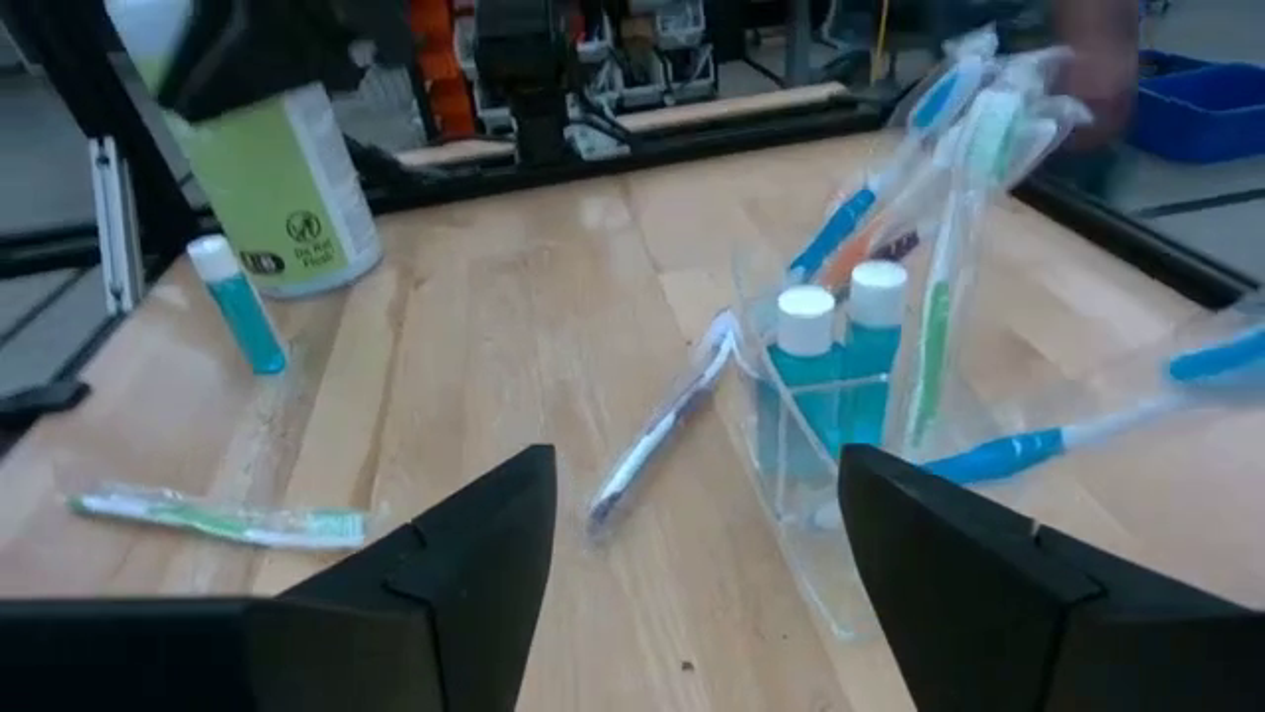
Q1. Tell me the width of the white cap at (805, 303) in the real world.
[a] 2.1 centimeters [b] 4.1 centimeters
A1. a

Q2. Tell me the distance from the camera to the white cap at (805, 303).
[a] 16.1 centimeters [b] 24.8 centimeters [c] 38.1 centimeters
A2. b

